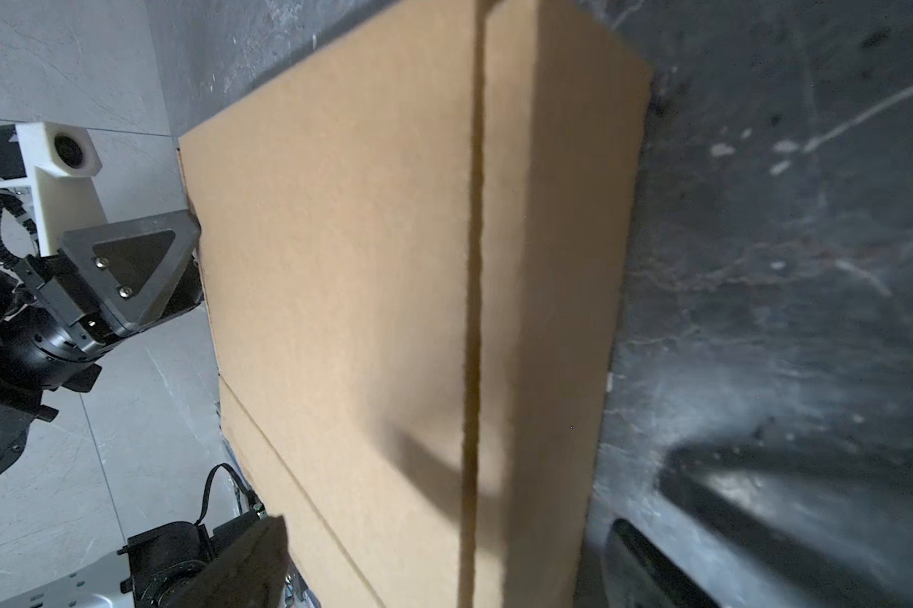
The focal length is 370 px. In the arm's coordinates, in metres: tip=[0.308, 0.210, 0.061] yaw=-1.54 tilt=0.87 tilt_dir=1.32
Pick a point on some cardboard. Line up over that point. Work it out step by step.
Cardboard: pixel (411, 204)
Going straight down, the gripper lands at: (445, 532)
Error right in the picture ≈ -0.009 m
Error up in the picture ≈ 0.076 m
Picture right, in the arm's axes = (cos(yaw), sin(yaw)) = (cos(-1.54), sin(-1.54)) = (0.031, -1.000)
Picture up, in the arm's axes = (-sin(yaw), cos(yaw)) = (1.000, 0.031)
Move = error right × picture right + error up × picture up = -0.009 × (0.031, -1.000) + 0.076 × (1.000, 0.031) = (0.076, 0.011) m
Target = tip + move = (0.308, 0.210) + (0.076, 0.011) = (0.384, 0.221) m
Length of the move = √(0.076² + 0.011²) = 0.077 m
Lined up to begin with (within 0.02 m)? 0.077 ≥ 0.02, so no
